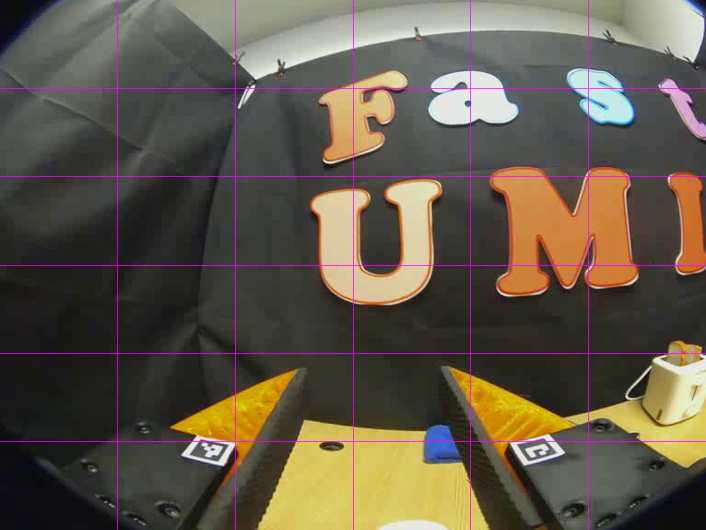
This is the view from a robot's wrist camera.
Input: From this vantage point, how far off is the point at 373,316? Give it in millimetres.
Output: approx. 653 mm
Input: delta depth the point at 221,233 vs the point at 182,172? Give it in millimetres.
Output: approx. 121 mm
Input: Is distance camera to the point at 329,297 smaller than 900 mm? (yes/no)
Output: yes
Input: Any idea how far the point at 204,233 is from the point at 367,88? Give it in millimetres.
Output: approx. 652 mm
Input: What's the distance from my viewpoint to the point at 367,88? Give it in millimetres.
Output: approx. 706 mm
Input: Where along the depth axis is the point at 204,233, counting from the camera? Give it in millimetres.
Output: approx. 724 mm
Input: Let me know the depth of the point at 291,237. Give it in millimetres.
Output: approx. 733 mm
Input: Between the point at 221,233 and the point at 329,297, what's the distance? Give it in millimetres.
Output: approx. 359 mm
